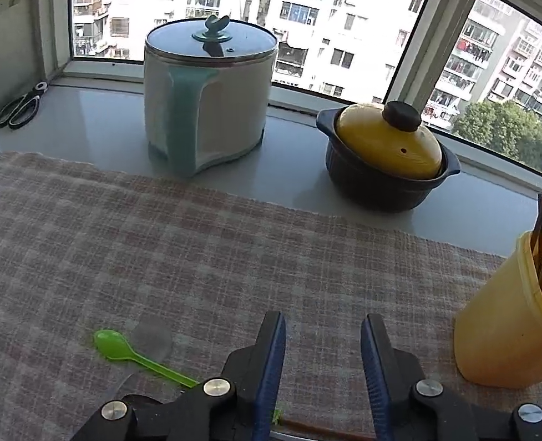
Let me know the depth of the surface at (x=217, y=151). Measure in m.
0.412 m
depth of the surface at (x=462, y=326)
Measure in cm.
29.9 cm
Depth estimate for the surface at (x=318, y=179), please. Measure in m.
0.453 m
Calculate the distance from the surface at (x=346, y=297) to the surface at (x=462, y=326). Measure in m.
0.127 m
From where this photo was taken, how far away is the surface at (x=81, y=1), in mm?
482 mm
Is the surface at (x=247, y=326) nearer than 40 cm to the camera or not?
yep
